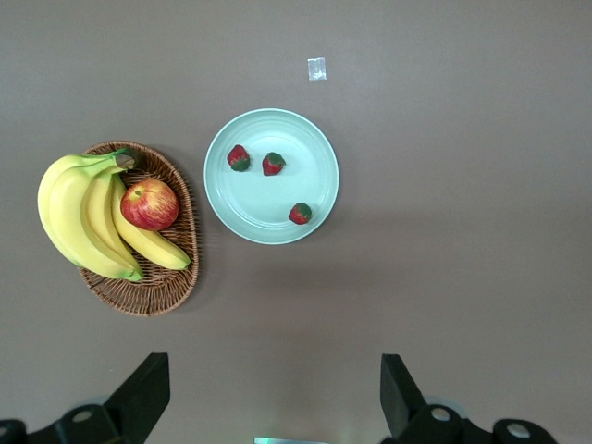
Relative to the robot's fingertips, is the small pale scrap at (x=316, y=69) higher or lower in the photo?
higher
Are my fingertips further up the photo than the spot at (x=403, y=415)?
yes
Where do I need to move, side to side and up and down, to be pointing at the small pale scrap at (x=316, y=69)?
right: 0.035 meters; up: 0.252 meters
